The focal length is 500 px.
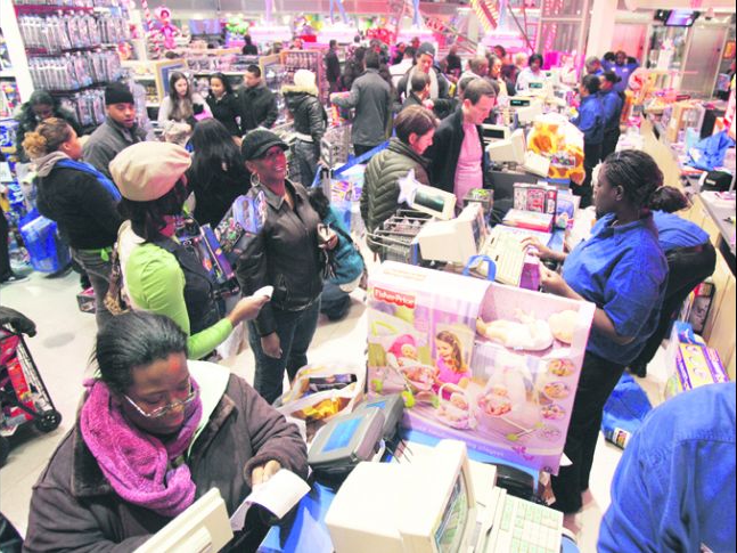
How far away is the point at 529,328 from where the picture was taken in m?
1.85

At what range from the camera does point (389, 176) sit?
3184 mm

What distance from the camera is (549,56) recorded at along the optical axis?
13.6m

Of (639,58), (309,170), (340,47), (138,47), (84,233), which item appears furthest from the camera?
(639,58)

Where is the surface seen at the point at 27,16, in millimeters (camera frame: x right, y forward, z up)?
(-3639, 5292, 2775)

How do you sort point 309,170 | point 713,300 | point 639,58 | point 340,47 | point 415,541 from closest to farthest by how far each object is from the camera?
point 415,541 → point 713,300 → point 309,170 → point 340,47 → point 639,58

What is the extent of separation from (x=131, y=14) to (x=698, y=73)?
49.4ft

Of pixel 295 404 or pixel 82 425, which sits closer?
pixel 82 425

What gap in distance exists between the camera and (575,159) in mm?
4803

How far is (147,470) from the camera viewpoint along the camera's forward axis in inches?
54.8

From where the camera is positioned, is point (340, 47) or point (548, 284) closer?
point (548, 284)

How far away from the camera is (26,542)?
4.26 ft

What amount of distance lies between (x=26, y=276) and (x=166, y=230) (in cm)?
440

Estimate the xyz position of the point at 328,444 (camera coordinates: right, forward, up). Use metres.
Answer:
(-0.14, 1.73, -0.58)

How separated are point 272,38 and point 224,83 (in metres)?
10.1

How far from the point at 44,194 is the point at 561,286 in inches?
121

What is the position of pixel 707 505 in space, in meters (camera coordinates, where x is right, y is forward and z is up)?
(0.69, 1.01, -0.46)

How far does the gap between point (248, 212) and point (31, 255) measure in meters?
4.00

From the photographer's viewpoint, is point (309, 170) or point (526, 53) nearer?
point (309, 170)

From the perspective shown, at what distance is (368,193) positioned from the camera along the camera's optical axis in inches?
132

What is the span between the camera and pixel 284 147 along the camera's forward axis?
2.46 metres

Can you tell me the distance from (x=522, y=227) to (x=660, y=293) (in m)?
1.39

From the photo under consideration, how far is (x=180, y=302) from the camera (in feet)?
6.31
